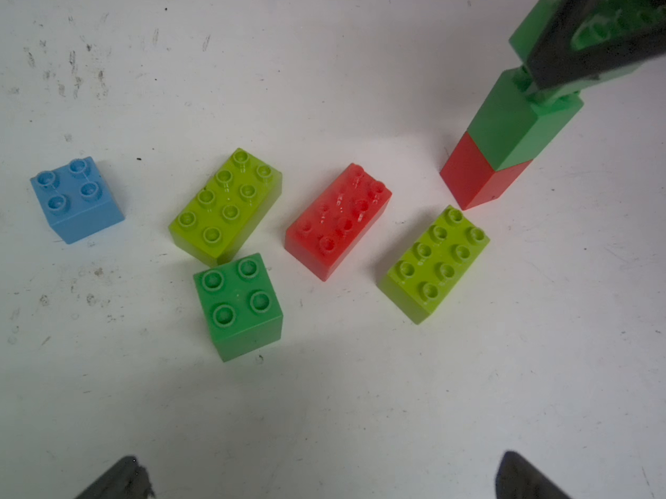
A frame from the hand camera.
In camera terms, does the TCP go up or down to point at the small blue brick near <71, 191>? Answer: up
how far left right up down to get on the red oblong brick near <322, 237> Answer: 0.0 centimeters to the left / 1.4 centimeters up
what depth is the small blue brick near <71, 191> at Answer: 18.7 centimeters
What's the hand-relative offset to the lime oblong brick near <216, 221>? Answer: 5.7 centimeters to the left / 2.3 centimeters up / 12.1 centimeters forward
Which way is the green square brick near <240, 305> from the hand, and how far along each of the hand's axes? Answer: 3.6 centimeters to the left / 0.5 centimeters up / 7.0 centimeters forward
Could you work out how far sideways the hand has to go to line up with the small blue brick near <71, 191>? Answer: 13.1 centimeters to the left
